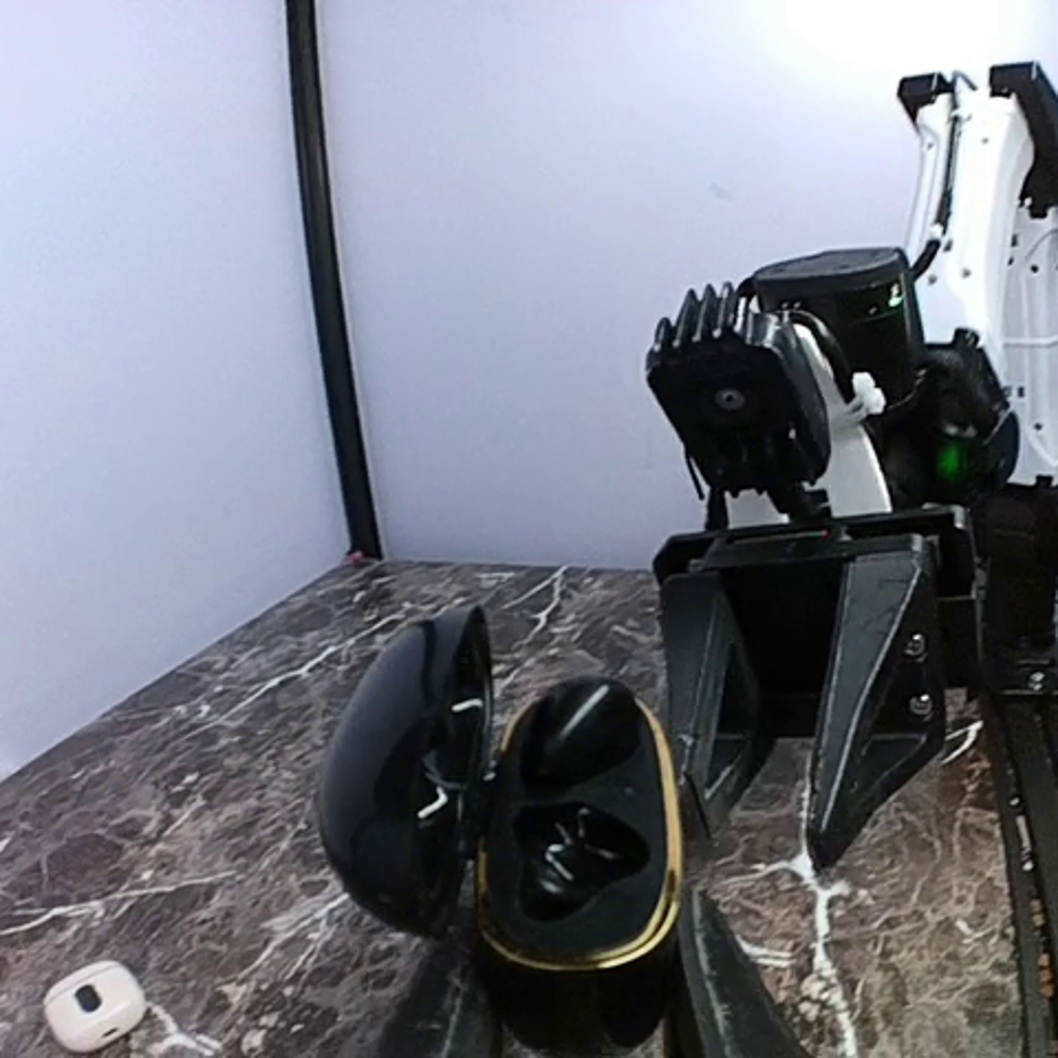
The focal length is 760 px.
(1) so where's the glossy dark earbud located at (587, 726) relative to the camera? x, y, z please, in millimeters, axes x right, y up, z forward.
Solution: [3, -24, 93]
